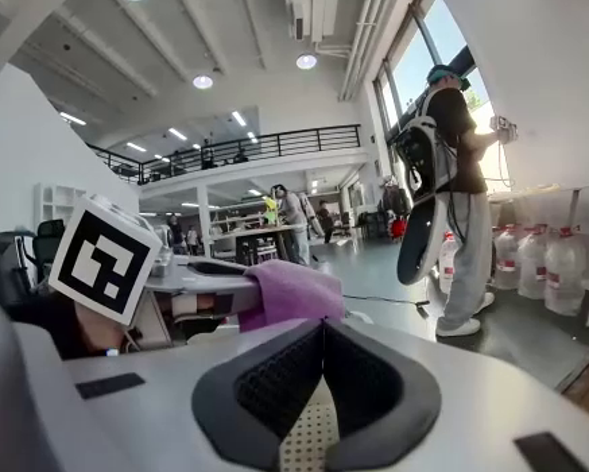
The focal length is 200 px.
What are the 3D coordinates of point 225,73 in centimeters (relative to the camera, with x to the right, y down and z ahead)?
(-233.1, -500.8, 522.8)

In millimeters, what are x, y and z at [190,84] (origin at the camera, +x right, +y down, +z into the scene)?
(-3593, -4857, 5440)

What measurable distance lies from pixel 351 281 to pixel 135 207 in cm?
514.4

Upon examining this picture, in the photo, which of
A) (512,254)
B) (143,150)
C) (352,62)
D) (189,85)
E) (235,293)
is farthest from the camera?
(143,150)

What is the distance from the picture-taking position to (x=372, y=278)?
2261mm

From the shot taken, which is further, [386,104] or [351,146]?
[351,146]

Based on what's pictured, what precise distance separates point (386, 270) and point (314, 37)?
17.180 feet

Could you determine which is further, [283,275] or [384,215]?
[384,215]

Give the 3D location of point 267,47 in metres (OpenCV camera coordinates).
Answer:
(-0.937, -5.189, 4.391)

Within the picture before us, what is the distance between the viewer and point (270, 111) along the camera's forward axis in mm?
5645

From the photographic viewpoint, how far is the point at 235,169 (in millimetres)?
5812

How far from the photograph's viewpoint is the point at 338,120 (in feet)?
18.457

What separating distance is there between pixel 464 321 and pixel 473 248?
45.0cm

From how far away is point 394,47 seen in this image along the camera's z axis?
3007 mm

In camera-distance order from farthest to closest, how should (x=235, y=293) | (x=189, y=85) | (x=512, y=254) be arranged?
(x=189, y=85)
(x=512, y=254)
(x=235, y=293)

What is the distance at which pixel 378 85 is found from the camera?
14.073ft

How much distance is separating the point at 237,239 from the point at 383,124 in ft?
16.154

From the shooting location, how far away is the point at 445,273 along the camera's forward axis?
53.48 inches

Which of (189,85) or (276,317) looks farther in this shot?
(189,85)

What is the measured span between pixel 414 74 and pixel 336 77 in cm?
340.2

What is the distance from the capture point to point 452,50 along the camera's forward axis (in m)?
1.646

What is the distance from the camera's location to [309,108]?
18.323ft

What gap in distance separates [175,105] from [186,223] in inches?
156.74
